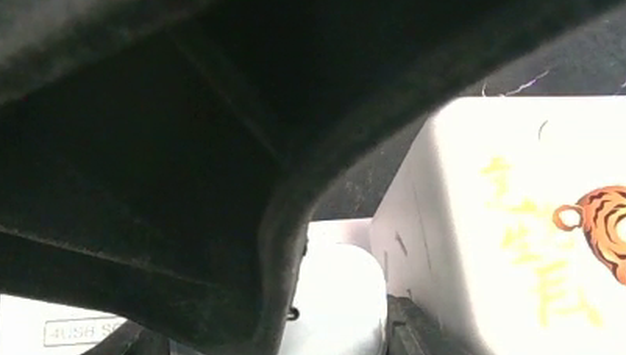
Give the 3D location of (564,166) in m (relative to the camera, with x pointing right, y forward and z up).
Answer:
(0.049, 0.133, 0.002)

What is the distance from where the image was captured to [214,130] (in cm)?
6.3

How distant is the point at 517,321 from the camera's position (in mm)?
116

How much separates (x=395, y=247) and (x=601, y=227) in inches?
1.89

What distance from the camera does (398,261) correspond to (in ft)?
0.51

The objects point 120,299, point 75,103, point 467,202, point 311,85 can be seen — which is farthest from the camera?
point 467,202

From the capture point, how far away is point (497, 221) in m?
0.13

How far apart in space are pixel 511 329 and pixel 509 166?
0.03m

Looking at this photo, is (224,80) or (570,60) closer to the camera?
(224,80)

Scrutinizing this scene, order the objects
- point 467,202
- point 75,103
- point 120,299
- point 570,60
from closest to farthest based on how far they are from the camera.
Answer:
1. point 75,103
2. point 120,299
3. point 467,202
4. point 570,60

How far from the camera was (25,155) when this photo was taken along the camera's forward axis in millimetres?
70

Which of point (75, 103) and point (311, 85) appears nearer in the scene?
point (311, 85)

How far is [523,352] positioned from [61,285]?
0.249 feet

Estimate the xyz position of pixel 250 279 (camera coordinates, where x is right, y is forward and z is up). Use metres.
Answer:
(-0.008, 0.088, -0.013)

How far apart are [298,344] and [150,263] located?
51mm

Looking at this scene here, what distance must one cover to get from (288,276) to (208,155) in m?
0.02

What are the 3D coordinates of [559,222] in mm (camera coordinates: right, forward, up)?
(46, 126, -9)

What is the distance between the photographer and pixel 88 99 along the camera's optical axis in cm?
6.5

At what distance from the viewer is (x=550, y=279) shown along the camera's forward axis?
0.393 feet

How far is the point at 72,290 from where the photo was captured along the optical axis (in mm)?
96

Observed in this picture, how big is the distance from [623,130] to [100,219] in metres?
0.11

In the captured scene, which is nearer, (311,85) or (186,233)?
(311,85)

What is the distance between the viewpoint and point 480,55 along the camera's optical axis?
0.04 m
